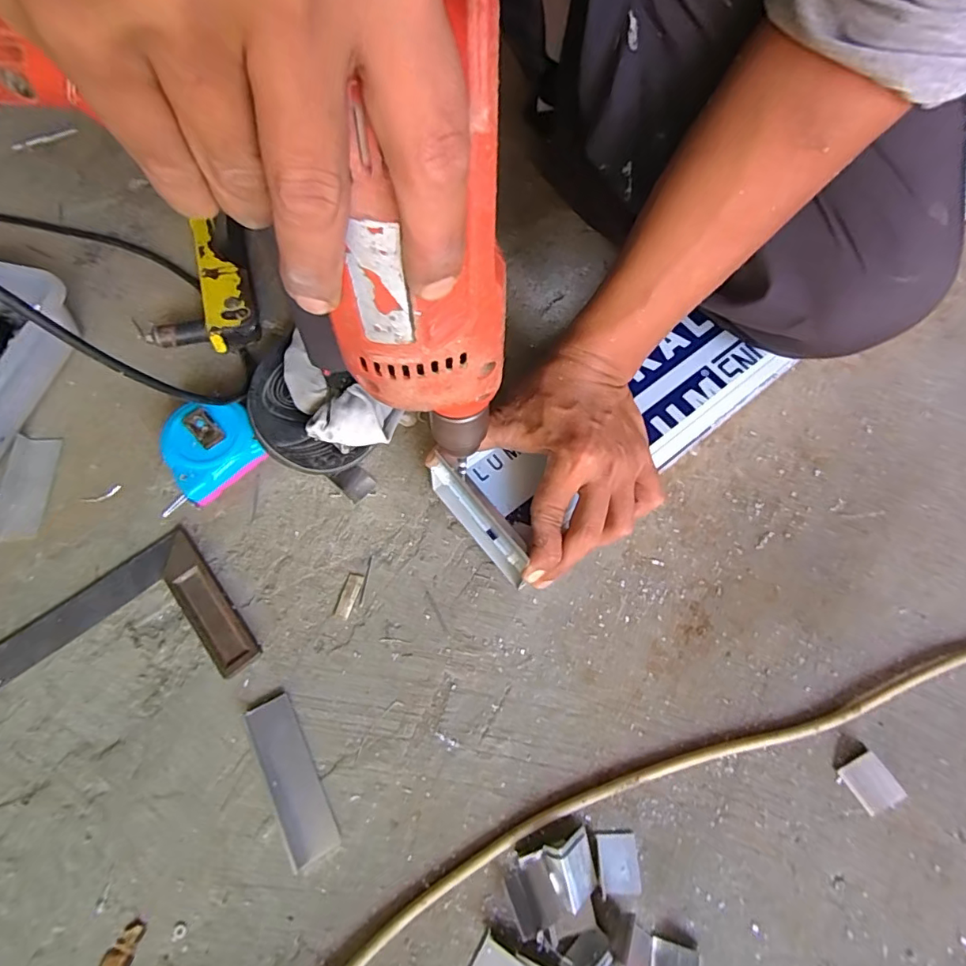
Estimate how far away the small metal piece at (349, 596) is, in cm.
37.0
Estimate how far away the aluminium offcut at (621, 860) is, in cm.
31.3
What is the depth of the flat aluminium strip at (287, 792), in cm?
32.2
